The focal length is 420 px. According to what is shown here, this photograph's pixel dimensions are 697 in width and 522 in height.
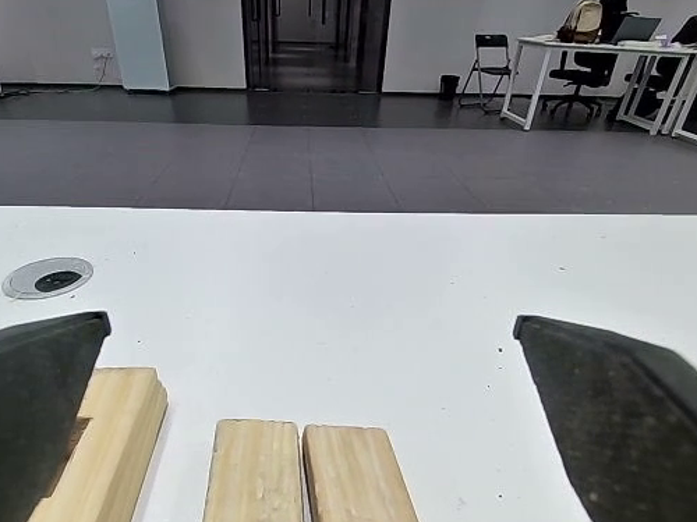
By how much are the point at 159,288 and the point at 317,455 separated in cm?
20.6

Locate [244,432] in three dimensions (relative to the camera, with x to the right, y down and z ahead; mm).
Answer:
(-45, 75, 176)

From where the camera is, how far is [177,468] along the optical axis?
0.185 m

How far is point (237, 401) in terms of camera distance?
22.4cm

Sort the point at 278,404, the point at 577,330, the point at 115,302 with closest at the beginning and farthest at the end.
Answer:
the point at 577,330, the point at 278,404, the point at 115,302

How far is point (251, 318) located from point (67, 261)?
177 mm

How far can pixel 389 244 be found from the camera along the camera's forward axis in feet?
1.321

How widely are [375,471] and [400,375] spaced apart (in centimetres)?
9.1

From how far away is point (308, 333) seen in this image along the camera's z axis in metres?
0.282

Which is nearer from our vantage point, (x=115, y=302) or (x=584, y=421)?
(x=584, y=421)

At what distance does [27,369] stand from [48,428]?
0.041 ft

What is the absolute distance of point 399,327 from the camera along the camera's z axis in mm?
295

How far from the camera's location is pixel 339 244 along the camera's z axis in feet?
1.299

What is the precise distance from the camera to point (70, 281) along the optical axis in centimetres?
31.2

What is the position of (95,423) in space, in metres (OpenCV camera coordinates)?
(-0.109, 0.070, 0.170)

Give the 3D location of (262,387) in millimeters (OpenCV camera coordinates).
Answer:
(-49, 73, 235)

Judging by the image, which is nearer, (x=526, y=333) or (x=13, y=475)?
(x=13, y=475)

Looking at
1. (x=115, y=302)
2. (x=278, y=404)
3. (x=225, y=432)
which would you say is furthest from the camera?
(x=115, y=302)

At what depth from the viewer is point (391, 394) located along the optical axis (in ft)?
0.783

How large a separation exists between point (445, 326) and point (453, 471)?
0.381 ft

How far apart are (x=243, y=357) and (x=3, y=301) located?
188 mm

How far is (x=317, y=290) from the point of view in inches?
12.93
